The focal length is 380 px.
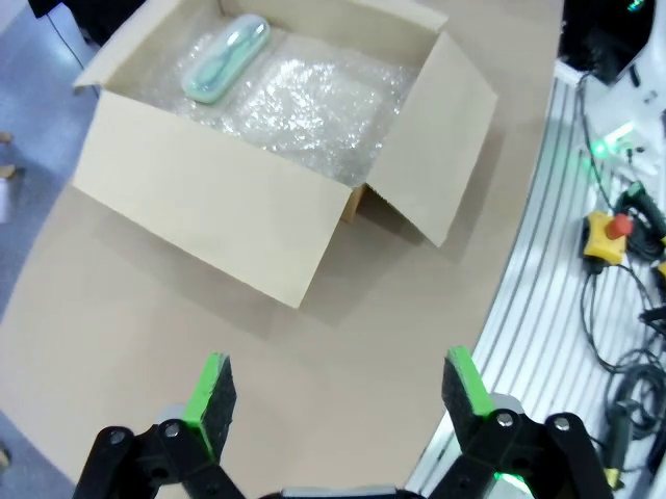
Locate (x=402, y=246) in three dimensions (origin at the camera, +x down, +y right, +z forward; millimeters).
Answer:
(-10, 82, 441)

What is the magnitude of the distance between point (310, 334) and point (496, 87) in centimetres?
45.2

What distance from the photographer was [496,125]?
487 millimetres

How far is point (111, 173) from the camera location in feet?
1.265

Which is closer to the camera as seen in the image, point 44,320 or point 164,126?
point 164,126

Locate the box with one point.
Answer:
(282, 125)

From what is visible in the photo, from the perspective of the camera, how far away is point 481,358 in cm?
55.0

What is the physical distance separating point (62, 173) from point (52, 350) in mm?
1497

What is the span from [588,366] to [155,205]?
715 millimetres

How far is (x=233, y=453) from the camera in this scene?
0.381m

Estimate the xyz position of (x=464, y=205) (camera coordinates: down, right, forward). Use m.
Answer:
(-0.063, 0.167, 0.456)

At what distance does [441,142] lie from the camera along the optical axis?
390 millimetres

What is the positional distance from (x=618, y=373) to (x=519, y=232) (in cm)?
34.1

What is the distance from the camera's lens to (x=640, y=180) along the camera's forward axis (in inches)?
24.73

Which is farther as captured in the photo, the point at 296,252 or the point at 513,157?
the point at 513,157

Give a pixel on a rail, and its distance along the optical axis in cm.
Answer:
(613, 273), 59.2 cm

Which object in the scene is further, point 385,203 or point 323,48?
point 323,48

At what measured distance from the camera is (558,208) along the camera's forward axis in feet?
2.029

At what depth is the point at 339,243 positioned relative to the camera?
440mm
